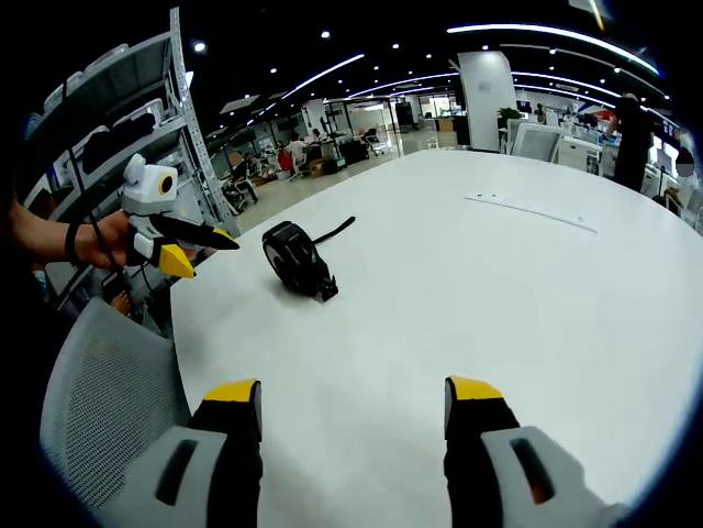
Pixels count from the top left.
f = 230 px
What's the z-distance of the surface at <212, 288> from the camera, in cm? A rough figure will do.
38
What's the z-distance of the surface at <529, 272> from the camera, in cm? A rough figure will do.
23
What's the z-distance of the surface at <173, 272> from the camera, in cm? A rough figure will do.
19
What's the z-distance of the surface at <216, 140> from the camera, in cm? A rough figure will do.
476
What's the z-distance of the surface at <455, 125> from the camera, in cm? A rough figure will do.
437
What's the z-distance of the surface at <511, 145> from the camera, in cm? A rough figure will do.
208
